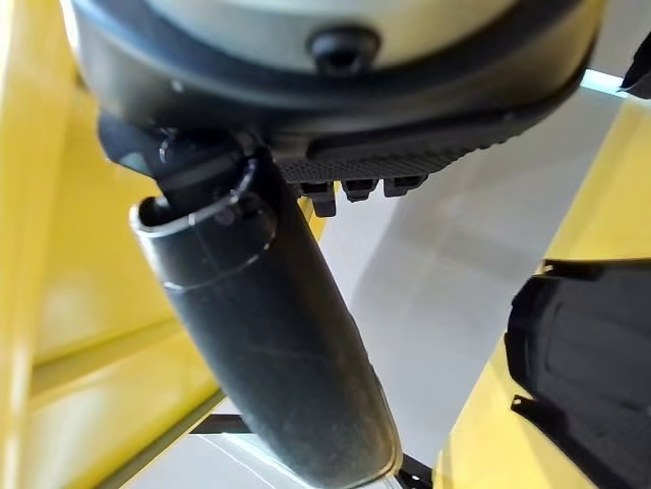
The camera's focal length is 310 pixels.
The distance between the lens and the surface at (47, 278) is 0.123m.
The surface at (47, 278) and the surface at (366, 123) sit about 0.138m from each other.
Seen from the camera, the surface at (365, 459) lies at a depth of 0.085m.
The z-distance from the camera to the surface at (366, 123) is 0.061m.
The surface at (57, 431) lies at roughly 0.148m from the camera.
